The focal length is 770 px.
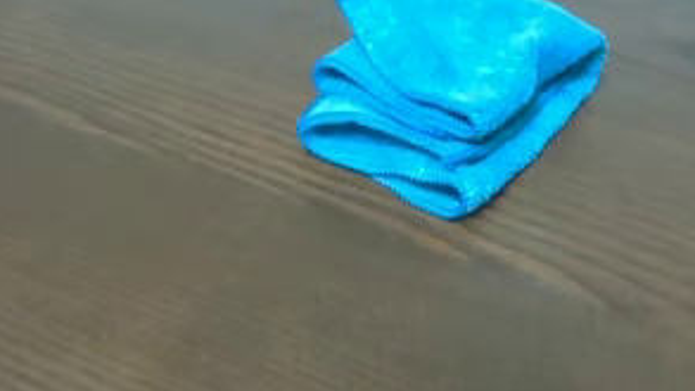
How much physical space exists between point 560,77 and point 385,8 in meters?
0.103

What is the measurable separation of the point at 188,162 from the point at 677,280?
9.12 inches

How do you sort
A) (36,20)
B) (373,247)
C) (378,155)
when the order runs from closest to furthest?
(373,247) → (378,155) → (36,20)

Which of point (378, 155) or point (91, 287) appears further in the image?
point (378, 155)

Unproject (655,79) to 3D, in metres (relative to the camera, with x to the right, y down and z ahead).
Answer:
(0.188, -0.070, 0.459)

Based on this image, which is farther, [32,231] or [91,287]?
[32,231]

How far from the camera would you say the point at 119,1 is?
0.503 meters

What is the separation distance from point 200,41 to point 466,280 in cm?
23.5

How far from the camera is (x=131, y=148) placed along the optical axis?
15.18 inches

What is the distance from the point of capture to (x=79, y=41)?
0.462 m

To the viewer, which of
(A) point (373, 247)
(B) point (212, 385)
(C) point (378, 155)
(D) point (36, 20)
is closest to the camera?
(B) point (212, 385)

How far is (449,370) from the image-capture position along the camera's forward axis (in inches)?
11.24

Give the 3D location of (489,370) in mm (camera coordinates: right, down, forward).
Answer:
(54, 67, 286)

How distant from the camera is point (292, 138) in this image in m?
0.396

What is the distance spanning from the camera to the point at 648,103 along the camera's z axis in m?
0.437

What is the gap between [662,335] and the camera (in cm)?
30.1

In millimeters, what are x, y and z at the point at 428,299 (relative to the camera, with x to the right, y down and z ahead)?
(34, 43, 313)

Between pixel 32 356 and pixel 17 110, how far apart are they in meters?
0.165

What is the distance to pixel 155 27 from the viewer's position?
0.478 meters

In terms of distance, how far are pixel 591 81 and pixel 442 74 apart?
10.5 centimetres

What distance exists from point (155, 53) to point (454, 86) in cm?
18.2

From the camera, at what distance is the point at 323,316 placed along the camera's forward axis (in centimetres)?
30.4

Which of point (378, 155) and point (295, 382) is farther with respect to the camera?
point (378, 155)
